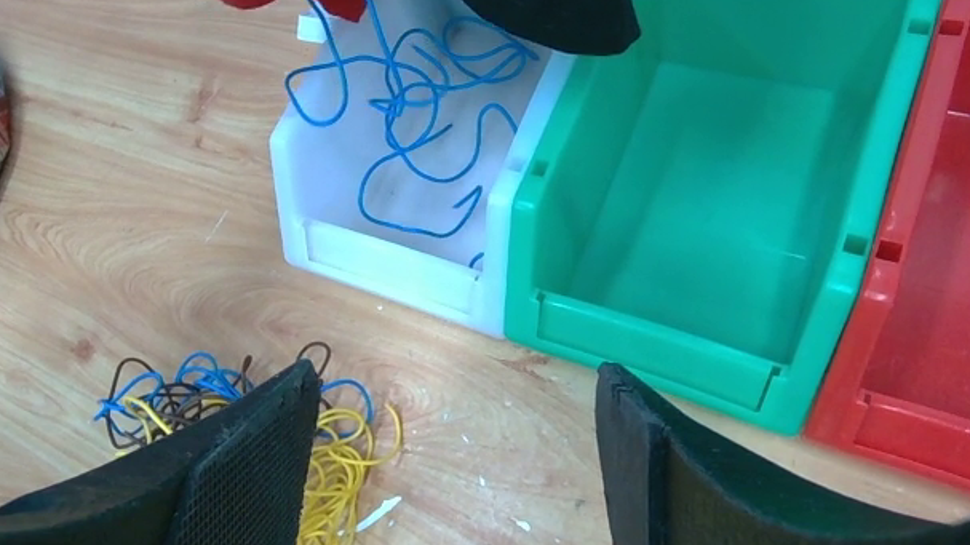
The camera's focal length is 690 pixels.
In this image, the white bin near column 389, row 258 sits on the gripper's left.
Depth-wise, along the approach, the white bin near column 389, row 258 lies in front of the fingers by 12.9 cm.
